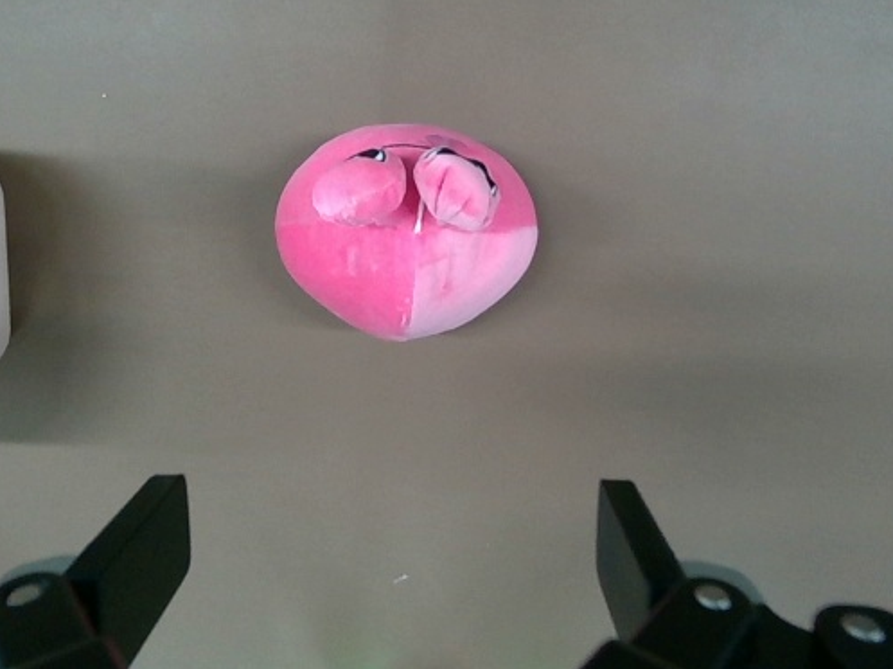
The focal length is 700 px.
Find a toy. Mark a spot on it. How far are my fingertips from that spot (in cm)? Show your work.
Where the fingertips would meet: at (400, 497), depth ≈ 16.4 cm
Toy: at (403, 223), depth ≈ 43.7 cm
Ahead = object depth − fingertip depth = 43.7 − 16.4 = 27.3 cm
Right of the fingertips ≈ -1.6 cm
Down from the fingertips ≈ -7.2 cm
Total distance = √(ahead² + right² + down²) = √(27.3² + (-1.6)² + (-7.2)²) = 28.3 cm
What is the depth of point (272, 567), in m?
0.633
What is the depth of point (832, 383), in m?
0.602
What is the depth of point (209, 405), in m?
0.602
